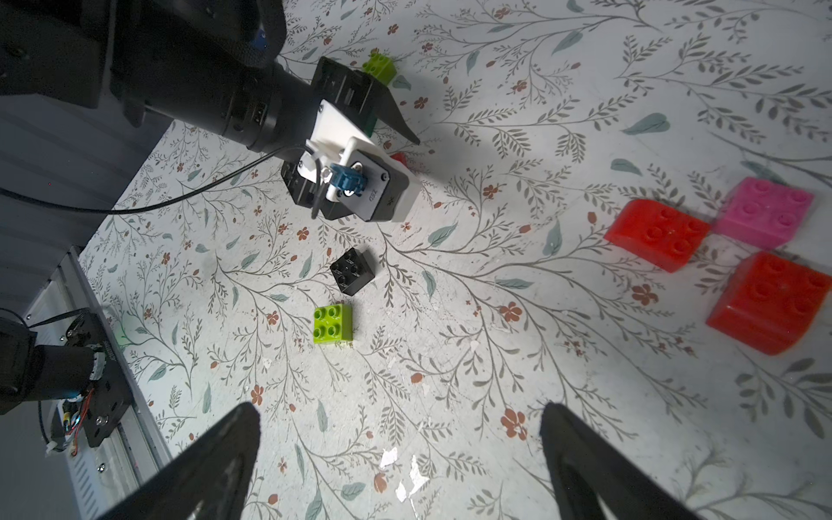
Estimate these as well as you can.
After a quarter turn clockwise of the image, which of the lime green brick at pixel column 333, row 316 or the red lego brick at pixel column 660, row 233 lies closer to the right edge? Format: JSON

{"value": "the red lego brick"}

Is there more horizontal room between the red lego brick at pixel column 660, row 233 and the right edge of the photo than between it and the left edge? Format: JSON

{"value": "no"}

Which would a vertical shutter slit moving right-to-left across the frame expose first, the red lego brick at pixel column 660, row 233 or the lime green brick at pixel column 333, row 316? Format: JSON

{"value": "the red lego brick"}

